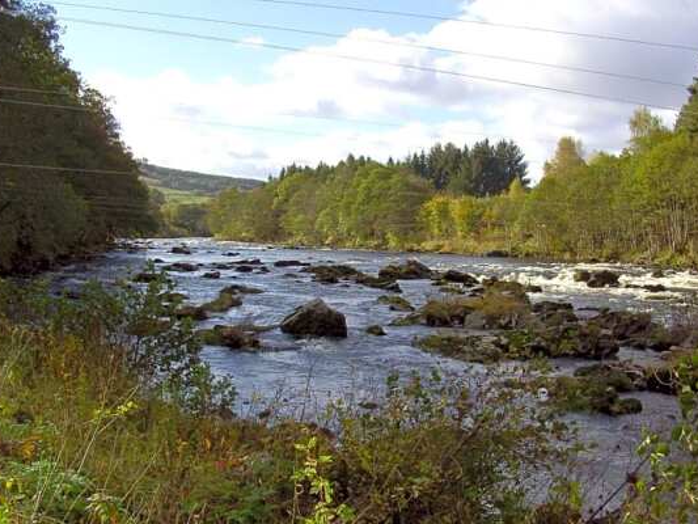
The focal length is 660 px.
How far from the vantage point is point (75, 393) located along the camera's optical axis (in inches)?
272

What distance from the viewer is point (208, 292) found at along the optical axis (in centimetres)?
2921

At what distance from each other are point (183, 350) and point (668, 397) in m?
9.04

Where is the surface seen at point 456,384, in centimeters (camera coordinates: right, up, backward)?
(115, -131, -702)

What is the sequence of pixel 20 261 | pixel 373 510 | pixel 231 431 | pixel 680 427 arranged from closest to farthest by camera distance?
pixel 680 427, pixel 373 510, pixel 231 431, pixel 20 261

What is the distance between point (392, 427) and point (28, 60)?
105 feet

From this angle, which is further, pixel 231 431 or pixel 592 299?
pixel 592 299

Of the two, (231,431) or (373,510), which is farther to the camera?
(231,431)

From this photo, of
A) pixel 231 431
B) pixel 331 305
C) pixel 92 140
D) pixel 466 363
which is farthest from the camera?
pixel 92 140

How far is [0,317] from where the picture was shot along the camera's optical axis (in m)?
9.64

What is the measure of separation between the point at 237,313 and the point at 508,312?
927 centimetres

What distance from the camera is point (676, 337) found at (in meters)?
17.7

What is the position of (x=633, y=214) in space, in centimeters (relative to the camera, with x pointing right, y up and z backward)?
(2474, 416, -5699)

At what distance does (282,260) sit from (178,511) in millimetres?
53713

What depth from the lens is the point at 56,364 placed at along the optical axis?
8.12 metres

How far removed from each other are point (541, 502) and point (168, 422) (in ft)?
12.4

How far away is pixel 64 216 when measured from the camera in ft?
97.0

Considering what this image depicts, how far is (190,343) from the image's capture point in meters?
9.48

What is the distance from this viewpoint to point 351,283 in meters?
36.2

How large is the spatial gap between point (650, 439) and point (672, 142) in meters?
55.4

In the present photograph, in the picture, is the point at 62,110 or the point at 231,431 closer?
the point at 231,431

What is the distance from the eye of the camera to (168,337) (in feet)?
31.7

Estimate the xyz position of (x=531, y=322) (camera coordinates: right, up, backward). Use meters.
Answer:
(5.68, -1.90, -20.46)
